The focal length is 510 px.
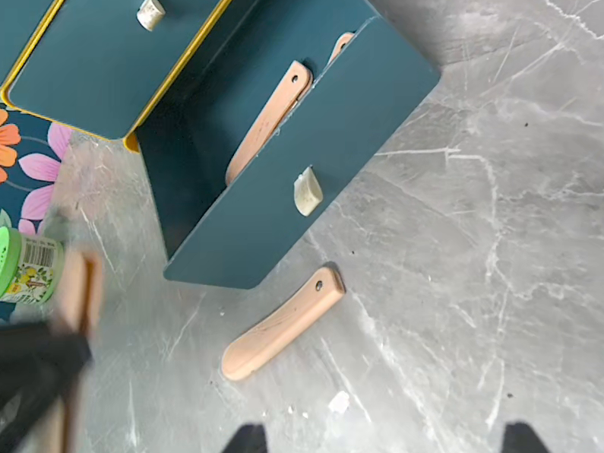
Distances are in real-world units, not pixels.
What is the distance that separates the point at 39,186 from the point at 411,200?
22.52 inches

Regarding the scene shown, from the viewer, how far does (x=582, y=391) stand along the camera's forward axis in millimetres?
203

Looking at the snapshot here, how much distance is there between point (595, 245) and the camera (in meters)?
0.209

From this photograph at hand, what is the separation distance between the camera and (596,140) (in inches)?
8.51

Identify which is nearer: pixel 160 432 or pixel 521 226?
pixel 521 226

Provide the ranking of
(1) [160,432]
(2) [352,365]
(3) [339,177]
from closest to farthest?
(2) [352,365] < (3) [339,177] < (1) [160,432]

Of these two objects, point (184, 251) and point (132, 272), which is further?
point (132, 272)

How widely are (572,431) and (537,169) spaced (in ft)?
0.348

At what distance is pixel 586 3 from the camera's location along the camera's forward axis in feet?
0.761

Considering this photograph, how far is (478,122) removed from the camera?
262 millimetres

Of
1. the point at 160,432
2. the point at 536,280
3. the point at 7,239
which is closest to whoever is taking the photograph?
the point at 536,280

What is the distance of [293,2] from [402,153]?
0.169 m

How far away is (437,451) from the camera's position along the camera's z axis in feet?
0.792

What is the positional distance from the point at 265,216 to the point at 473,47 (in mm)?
152

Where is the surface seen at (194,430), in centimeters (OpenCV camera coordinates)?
(-6.6, 12.2, 36.6)

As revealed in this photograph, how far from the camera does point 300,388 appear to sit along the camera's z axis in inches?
12.14

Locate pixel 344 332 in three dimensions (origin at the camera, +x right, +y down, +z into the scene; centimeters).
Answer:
(2.7, 5.4, 29.5)

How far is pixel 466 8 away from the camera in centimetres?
28.3

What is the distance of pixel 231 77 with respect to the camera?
1.386ft

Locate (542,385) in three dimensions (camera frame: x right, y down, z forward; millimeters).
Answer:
(103, 62, 214)

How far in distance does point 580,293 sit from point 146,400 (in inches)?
12.56

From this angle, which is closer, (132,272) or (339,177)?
(339,177)

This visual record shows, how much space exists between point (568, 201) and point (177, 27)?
24.6 centimetres
